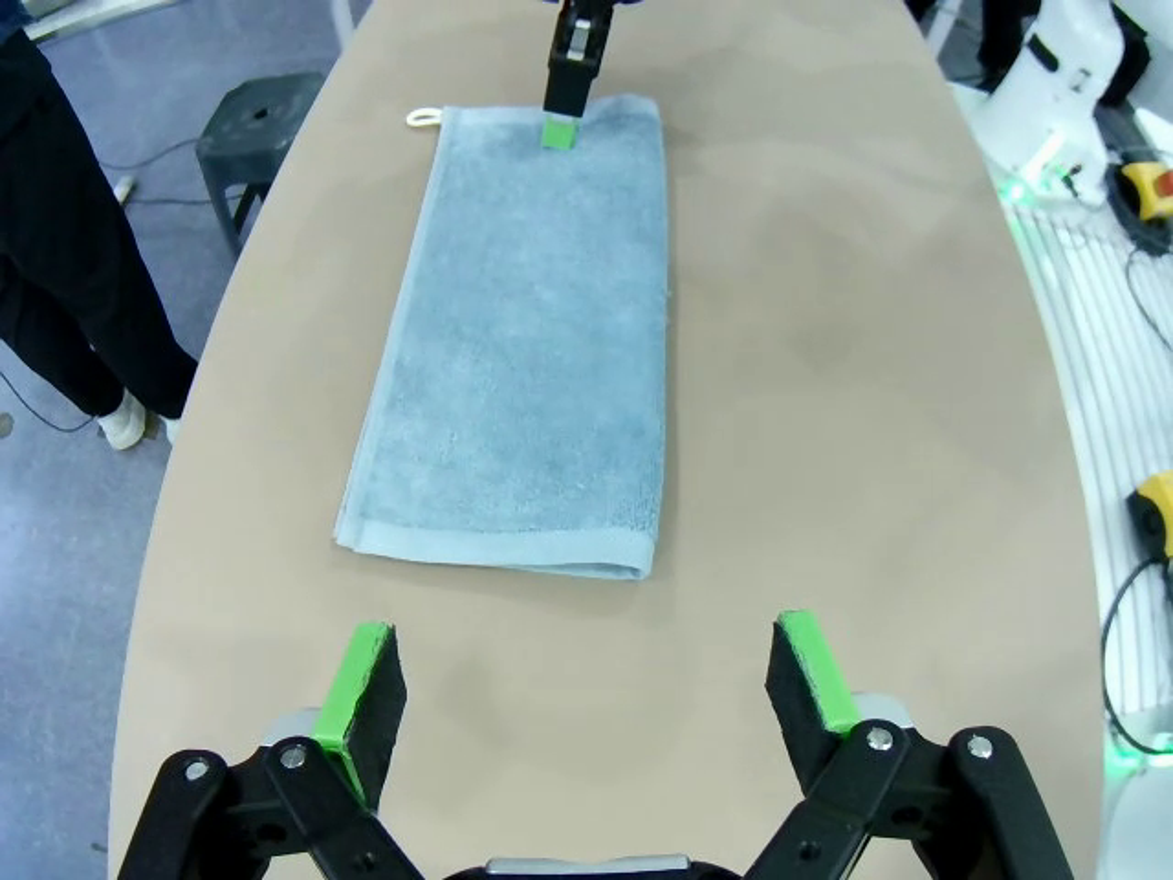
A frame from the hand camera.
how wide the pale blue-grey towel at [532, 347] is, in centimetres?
16.6 centimetres
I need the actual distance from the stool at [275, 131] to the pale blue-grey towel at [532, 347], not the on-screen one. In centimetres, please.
109.0 centimetres
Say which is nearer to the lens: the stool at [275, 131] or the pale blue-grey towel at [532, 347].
The pale blue-grey towel
